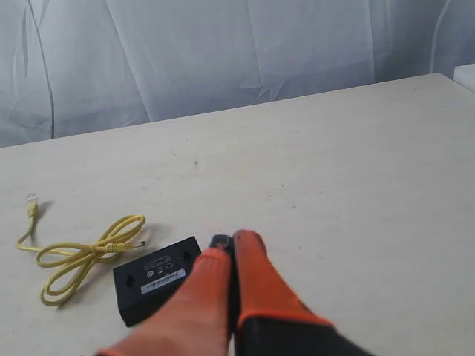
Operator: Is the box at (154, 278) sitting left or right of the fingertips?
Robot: left
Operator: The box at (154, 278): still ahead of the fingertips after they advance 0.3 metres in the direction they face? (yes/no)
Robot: no
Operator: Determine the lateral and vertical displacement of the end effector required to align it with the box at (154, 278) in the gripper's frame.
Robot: 0.070 metres left; 0.137 metres down
